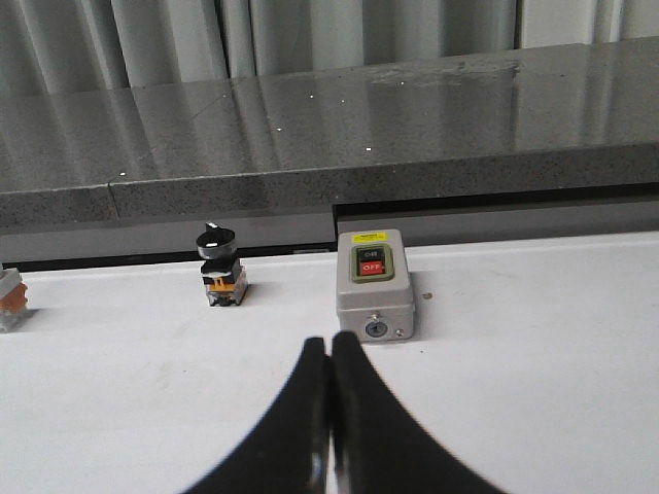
Of the two, pixel [245, 173] and pixel [400, 438], which one is farther back?
=> pixel [245, 173]
Of the two, pixel [230, 165] and pixel [186, 46], which one is farther back?
=> pixel [186, 46]
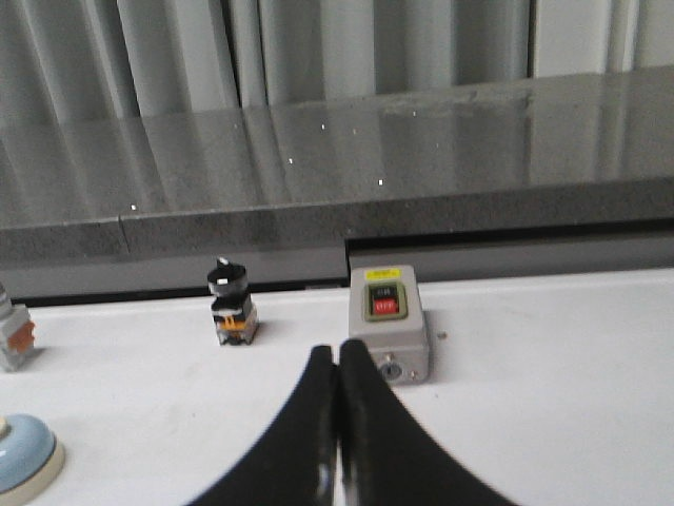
Of the two, pixel [568, 63] and pixel [527, 481], which one is farther back?
=> pixel [568, 63]
Of the two, pixel [628, 468] and pixel [249, 193], which one is farther back?
=> pixel [249, 193]
